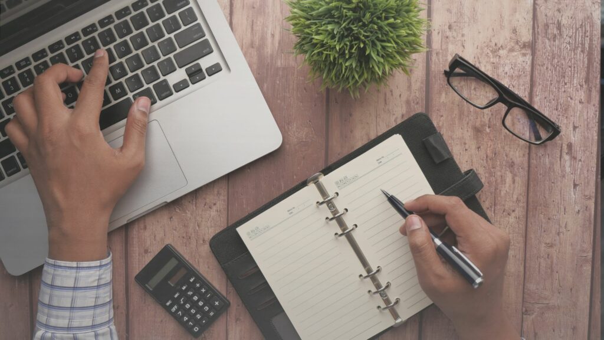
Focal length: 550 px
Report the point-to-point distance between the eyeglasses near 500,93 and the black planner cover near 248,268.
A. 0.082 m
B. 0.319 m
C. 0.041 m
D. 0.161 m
B

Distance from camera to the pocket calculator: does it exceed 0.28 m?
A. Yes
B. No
A

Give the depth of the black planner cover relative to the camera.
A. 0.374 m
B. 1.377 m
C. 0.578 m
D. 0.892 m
C

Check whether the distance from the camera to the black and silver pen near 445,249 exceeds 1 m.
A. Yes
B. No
B

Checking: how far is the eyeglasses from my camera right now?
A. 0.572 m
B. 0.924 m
A

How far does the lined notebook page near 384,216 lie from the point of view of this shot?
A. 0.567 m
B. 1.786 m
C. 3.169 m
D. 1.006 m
A

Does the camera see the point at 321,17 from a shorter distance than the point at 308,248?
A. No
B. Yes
B

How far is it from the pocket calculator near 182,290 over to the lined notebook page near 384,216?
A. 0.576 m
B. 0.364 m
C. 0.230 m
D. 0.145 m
C

